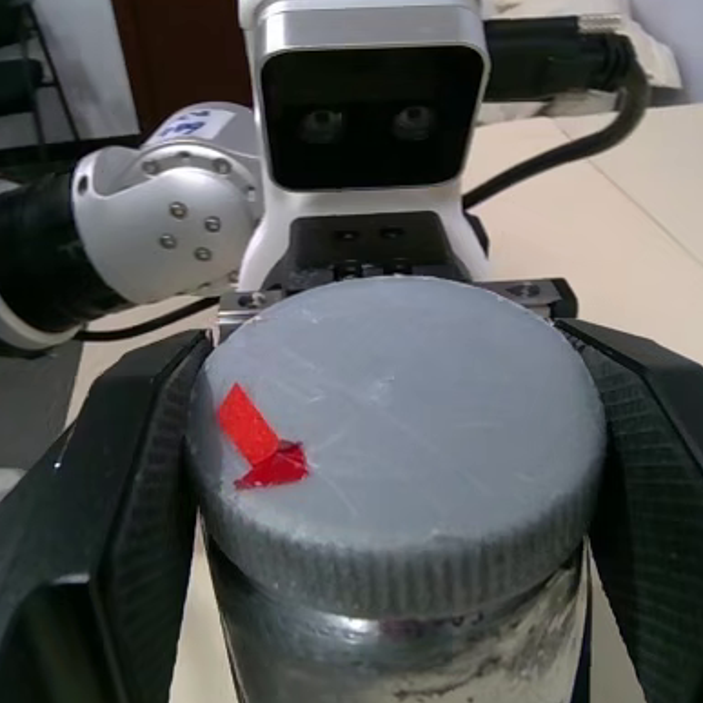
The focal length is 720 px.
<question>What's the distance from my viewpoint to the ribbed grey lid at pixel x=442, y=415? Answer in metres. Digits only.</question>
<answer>0.075</answer>
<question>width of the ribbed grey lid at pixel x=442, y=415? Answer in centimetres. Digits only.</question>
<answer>4.2</answer>
